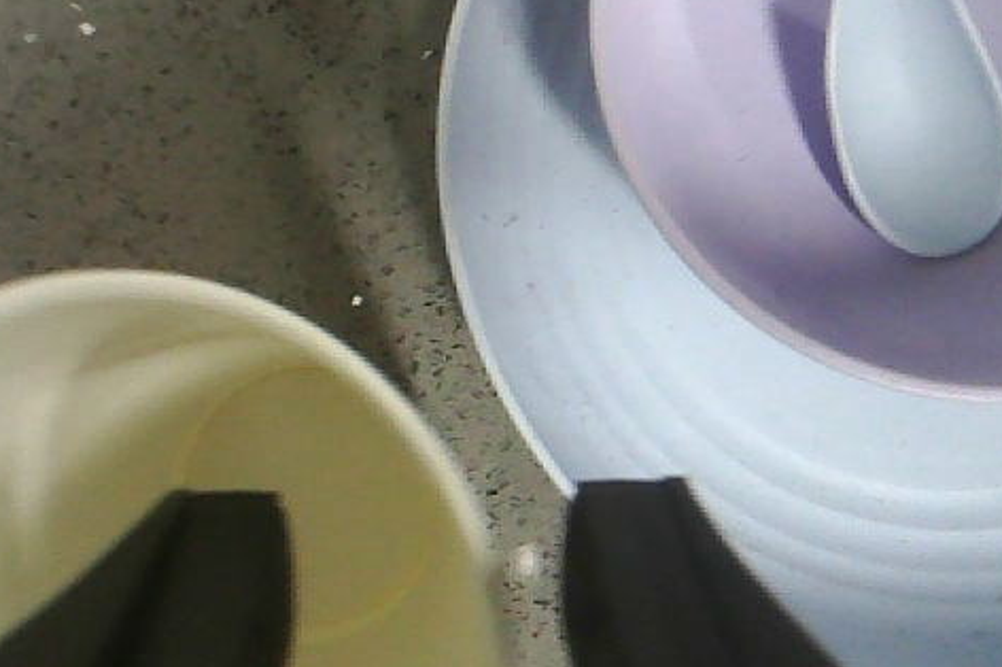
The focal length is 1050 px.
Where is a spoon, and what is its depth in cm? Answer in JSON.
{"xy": [922, 124], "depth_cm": 22.6}
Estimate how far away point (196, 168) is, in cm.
24.9
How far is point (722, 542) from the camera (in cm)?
9.7
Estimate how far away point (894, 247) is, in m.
0.224
